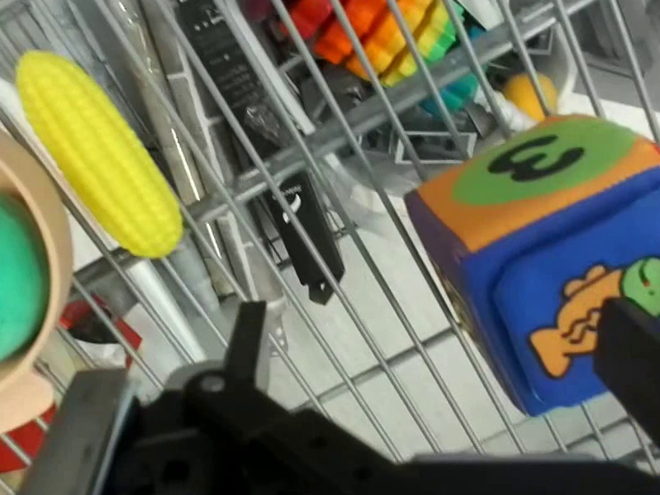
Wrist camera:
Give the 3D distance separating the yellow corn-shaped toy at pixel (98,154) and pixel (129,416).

About 6.0 inches.

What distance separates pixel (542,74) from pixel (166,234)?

About 22.6 inches.

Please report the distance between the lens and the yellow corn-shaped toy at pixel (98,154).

About 9.0 inches.

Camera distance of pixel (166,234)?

About 9.7 inches.

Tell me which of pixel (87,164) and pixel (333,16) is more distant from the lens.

Pixel (333,16).

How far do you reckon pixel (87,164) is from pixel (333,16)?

About 16.1 inches.

